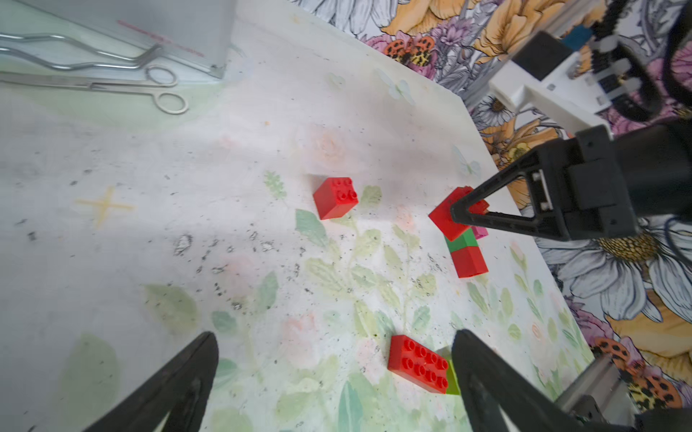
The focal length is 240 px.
Along the gripper's pointing direction, would the brick located at (335,195) lie beyond a 390 mm advance? Yes or no?

no

How far is the brick located at (335,195) laterally from where the fingertips are? Roughly is fine. Use a full sentence.

To be in line with the brick located at (335,195), the fingertips should slide 3 mm to the left.

